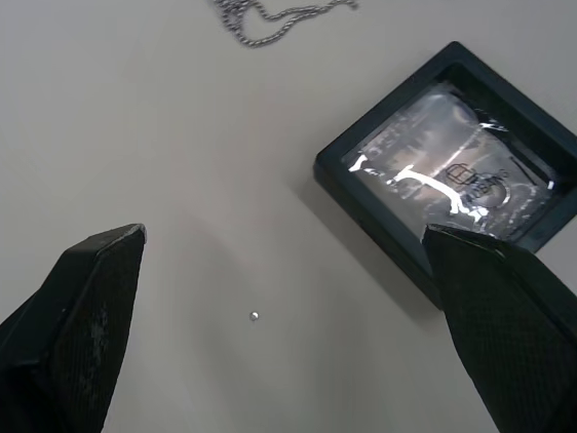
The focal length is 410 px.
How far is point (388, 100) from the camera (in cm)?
14.1
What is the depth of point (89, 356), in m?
0.065
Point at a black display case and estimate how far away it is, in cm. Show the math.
Pixel: (455, 151)
Endpoints: (387, 96), (533, 252)
Size in pixels = sqrt((533 - 387)**2 + (252 - 96)**2) = 214 px
Real size ~ 6.8 cm
Depth = focal length * real size / size in pixels = 410 * 6.8 / 214 = 13.0 cm
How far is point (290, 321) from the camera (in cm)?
13.8
